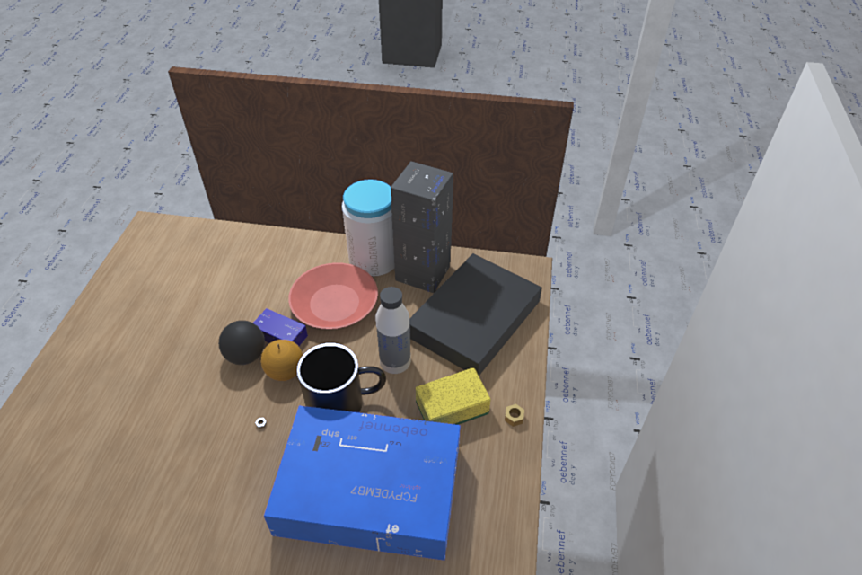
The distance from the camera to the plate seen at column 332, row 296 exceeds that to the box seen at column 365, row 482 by 28.1 centimeters.
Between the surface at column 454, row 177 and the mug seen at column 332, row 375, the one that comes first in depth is the mug seen at column 332, row 375.
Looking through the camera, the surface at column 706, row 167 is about 265.5 centimeters away.
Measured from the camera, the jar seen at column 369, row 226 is 104.2 centimeters away.
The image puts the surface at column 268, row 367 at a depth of 95.3 centimeters.
